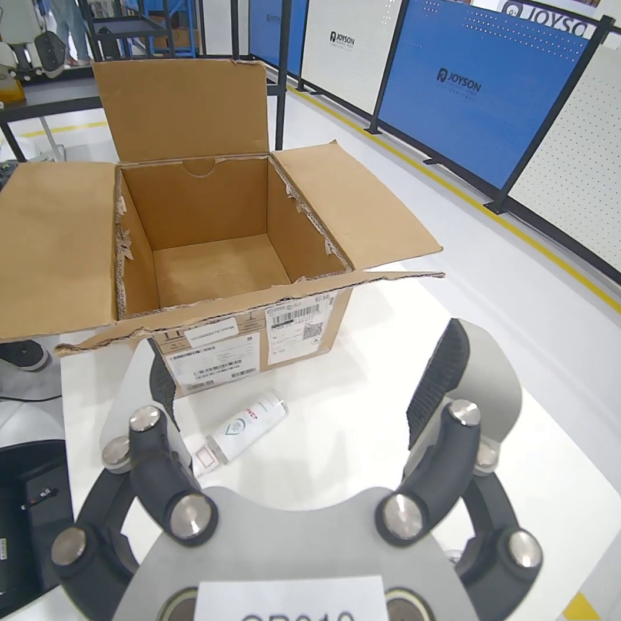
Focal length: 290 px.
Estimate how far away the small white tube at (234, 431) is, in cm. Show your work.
Actual size ≈ 3.9 cm
Edges: (227, 421), (247, 448)
Size in the image = √((247 - 227)² + (448 - 421)²) = 34 px
Distance = focal length × actual size / size in the image = 290 × 3.9 / 34 = 33.3 cm
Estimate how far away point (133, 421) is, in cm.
7.9
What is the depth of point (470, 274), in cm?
155.9
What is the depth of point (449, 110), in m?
2.152
